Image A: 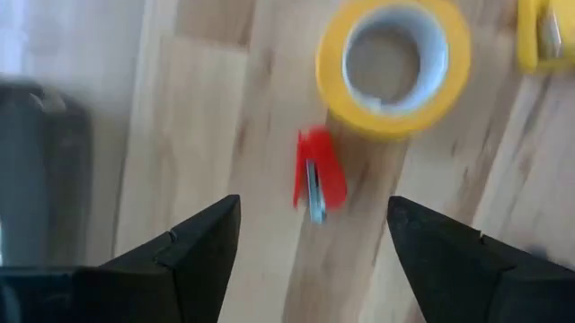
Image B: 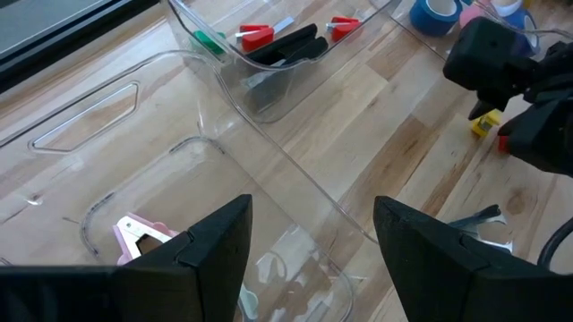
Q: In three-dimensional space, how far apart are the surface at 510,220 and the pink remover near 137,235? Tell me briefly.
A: About 15.1 inches apart.
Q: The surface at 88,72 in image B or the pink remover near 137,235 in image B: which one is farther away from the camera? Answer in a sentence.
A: That's the surface at 88,72 in image B.
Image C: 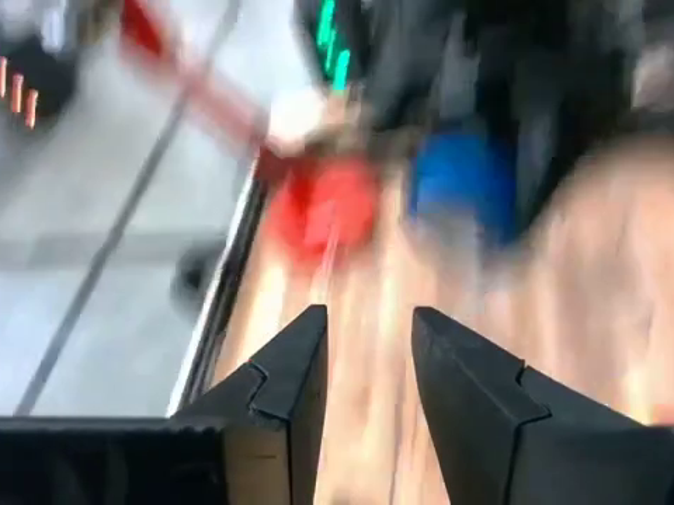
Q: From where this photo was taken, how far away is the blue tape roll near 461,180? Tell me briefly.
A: 8.8 inches from the camera.
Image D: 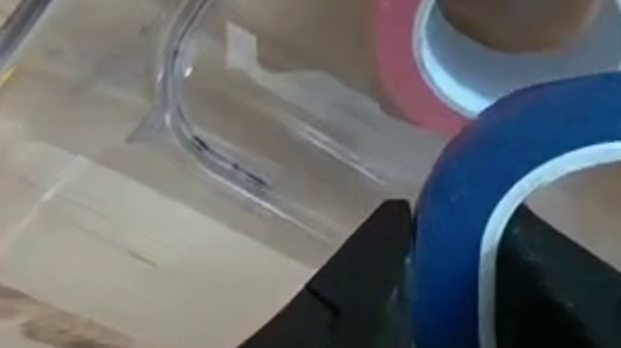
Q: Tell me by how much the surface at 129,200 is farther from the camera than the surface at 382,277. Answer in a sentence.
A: It's 4.1 inches deeper.
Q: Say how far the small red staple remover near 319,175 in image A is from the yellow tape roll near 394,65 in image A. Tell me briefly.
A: Looks like 2.6 inches.
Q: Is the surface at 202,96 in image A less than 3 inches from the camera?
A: Nope.
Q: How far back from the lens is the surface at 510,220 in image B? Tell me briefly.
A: Somewhere near 12.5 inches.
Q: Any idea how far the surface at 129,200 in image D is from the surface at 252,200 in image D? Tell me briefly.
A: About 1.2 inches apart.
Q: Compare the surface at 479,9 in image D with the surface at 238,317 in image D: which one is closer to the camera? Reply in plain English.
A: The surface at 479,9 in image D, by the look of it.
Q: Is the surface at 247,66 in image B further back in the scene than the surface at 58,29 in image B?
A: Nope.
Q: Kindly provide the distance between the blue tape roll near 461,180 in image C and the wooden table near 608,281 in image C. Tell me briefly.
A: Straight line: 12.7 inches.
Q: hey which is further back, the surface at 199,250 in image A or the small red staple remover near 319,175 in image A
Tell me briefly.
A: the small red staple remover near 319,175 in image A
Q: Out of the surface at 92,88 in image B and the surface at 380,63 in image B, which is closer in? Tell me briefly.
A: Should be the surface at 92,88 in image B.
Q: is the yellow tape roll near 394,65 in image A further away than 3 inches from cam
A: Yep.
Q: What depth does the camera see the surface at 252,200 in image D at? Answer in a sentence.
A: I'd say 7.1 inches.
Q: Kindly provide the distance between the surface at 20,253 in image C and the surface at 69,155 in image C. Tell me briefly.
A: Approximately 30.9 inches.
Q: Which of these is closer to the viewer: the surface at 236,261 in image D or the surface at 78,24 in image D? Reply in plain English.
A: The surface at 78,24 in image D, by the look of it.
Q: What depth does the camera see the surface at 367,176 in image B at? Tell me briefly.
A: Roughly 12.3 inches from the viewpoint.
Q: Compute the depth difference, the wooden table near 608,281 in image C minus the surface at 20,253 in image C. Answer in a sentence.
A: That's about -75.3 inches.
